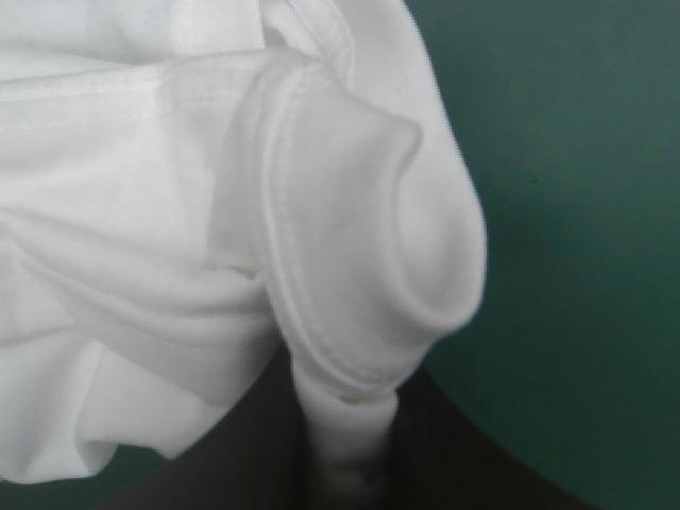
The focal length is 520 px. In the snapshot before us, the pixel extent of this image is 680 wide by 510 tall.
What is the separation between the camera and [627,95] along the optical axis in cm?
14.9

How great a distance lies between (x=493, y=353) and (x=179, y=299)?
0.10 meters

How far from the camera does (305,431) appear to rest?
0.293 ft

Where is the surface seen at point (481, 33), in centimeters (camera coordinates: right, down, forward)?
(4.0, -5.6, 15.0)

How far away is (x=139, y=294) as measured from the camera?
13.0cm

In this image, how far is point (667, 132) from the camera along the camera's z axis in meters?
0.15

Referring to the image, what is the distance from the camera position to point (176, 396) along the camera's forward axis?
0.14 m

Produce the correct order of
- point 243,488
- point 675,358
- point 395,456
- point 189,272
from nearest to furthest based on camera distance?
point 243,488 < point 395,456 < point 189,272 < point 675,358

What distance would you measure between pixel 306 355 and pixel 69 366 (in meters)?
0.10

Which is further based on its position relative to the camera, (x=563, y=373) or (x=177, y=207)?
(x=563, y=373)

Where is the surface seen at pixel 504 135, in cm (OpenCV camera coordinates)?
(4.9, -2.8, 15.5)

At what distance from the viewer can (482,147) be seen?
157 mm

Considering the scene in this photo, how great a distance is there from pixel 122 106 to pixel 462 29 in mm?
94

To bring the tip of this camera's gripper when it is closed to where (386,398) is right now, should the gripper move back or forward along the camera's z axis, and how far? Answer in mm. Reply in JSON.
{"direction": "back", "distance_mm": 34}

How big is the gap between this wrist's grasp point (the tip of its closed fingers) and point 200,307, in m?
0.04

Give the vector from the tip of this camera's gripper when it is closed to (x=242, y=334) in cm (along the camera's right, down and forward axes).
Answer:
(-2.5, -0.7, 0.4)

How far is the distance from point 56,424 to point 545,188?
0.16 m

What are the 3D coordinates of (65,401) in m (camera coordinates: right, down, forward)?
(-0.080, 0.050, 0.156)

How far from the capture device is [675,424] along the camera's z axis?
0.17m

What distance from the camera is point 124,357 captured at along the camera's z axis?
0.482 ft

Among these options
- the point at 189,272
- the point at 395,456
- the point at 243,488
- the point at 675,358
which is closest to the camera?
the point at 243,488

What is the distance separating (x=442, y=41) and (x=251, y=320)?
0.309ft

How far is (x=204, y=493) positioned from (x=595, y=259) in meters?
0.14

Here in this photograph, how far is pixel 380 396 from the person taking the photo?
88 mm

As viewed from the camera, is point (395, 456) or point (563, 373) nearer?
point (395, 456)

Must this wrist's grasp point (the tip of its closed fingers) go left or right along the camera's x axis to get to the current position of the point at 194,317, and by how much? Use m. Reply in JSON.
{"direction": "left", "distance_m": 0.037}

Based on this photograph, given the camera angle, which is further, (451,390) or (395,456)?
(451,390)
